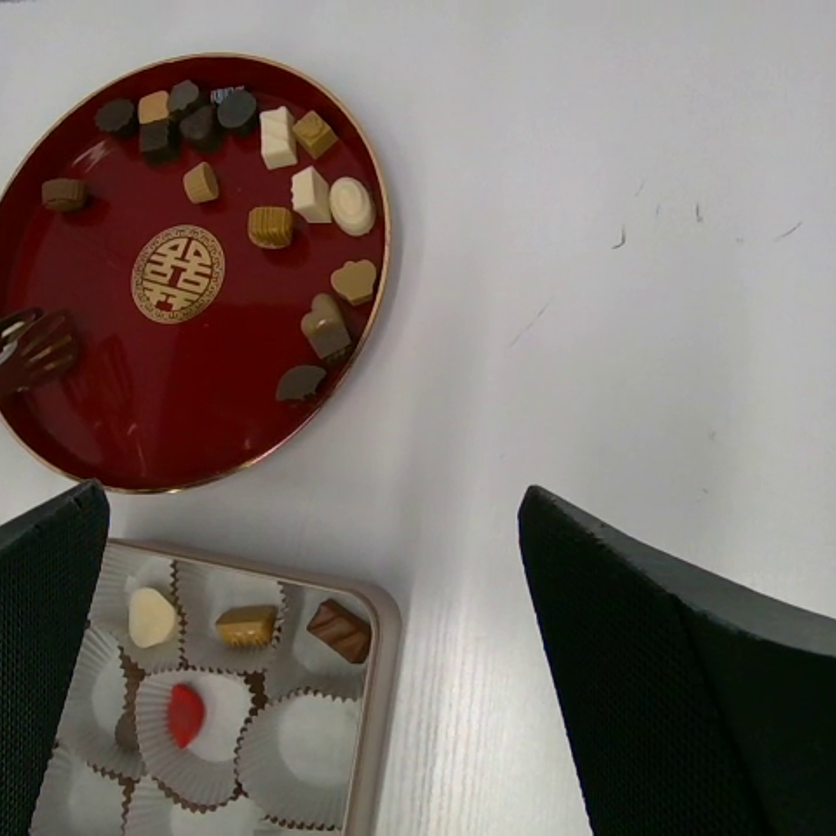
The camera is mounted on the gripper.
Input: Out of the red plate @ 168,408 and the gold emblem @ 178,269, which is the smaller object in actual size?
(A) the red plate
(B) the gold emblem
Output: (B)
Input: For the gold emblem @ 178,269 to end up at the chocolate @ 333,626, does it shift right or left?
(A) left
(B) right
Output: (B)
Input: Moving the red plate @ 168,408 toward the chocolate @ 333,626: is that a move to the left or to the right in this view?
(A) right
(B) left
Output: (A)
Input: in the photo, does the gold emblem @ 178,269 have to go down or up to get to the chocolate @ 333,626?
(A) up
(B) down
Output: (B)
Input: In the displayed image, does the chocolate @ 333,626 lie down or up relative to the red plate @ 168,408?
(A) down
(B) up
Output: (A)
